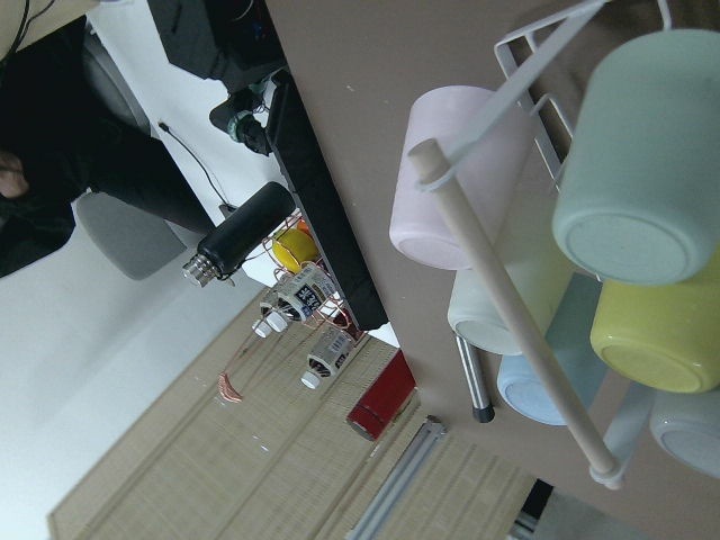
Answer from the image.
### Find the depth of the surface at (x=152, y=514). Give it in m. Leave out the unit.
1.665

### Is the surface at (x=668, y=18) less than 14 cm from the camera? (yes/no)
no

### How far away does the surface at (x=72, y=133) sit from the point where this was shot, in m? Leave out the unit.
1.222

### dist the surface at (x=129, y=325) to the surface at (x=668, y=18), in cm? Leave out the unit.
261.2

